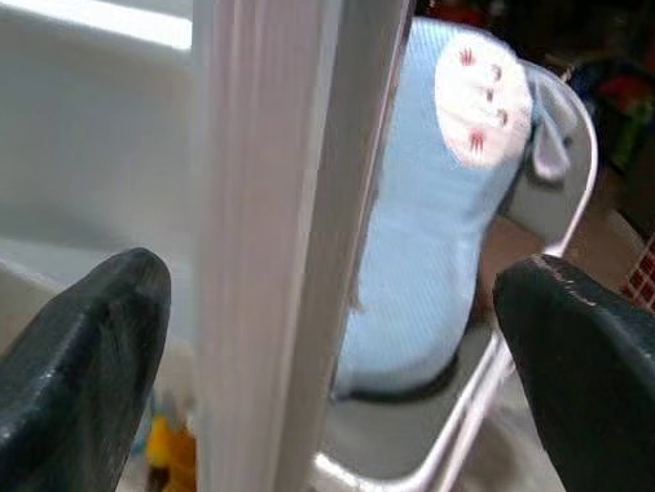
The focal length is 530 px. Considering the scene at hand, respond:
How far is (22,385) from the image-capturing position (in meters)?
0.06

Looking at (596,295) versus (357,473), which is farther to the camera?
(357,473)

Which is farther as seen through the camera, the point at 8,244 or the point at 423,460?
the point at 423,460

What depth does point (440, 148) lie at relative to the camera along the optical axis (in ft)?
2.03

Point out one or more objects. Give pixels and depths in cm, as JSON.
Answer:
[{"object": "light blue cushion", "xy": [432, 240], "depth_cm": 61.0}]

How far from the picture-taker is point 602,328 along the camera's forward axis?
0.07 metres

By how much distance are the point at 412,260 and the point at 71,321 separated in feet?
1.81

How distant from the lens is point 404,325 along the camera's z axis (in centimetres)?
59.0

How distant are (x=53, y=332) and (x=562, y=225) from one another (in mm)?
679

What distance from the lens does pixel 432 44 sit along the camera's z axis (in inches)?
24.70

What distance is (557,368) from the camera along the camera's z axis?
8.5 centimetres

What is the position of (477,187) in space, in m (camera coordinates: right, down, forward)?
(0.175, -0.069, 0.628)

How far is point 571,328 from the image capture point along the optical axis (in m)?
0.08

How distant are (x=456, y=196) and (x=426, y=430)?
0.27 metres

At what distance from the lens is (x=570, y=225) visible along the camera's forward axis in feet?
2.16

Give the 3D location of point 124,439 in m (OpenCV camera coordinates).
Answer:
(-0.032, 0.031, 0.081)

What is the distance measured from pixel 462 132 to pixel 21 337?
1.957ft
